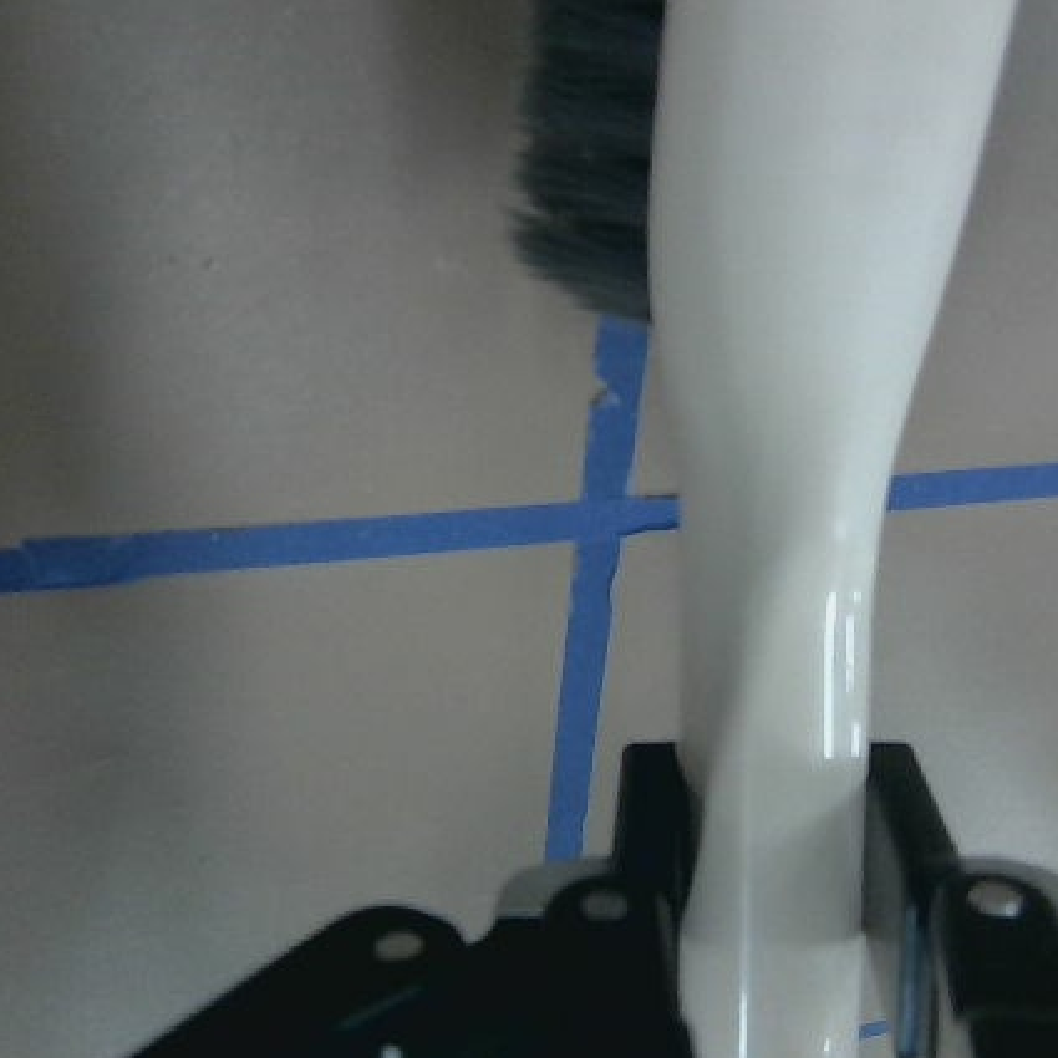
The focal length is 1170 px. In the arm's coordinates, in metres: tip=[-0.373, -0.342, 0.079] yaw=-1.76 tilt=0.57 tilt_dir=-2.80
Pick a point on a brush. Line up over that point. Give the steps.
Brush: pixel (758, 108)
Going straight down, the gripper lands at: (770, 811)
Gap right in the image ≈ 0.004 m
Gap up in the image ≈ 0.089 m
Image right, in the arm's axes = (cos(yaw), sin(yaw)) = (cos(-1.76), sin(-1.76)) = (-0.188, -0.982)
Image up, in the arm's axes = (-sin(yaw), cos(yaw)) = (0.982, -0.188)
Move = gap right × image right + gap up × image up = 0.004 × (-0.188, -0.982) + 0.089 × (0.982, -0.188) = (0.087, -0.021) m
New position = tip + move = (-0.373, -0.342) + (0.087, -0.021) = (-0.286, -0.363) m
Distance to move = √(0.087² + (-0.021)²) = 0.089 m
Lined up to begin with (within 0.02 m)? 0.089 ≥ 0.02, so no
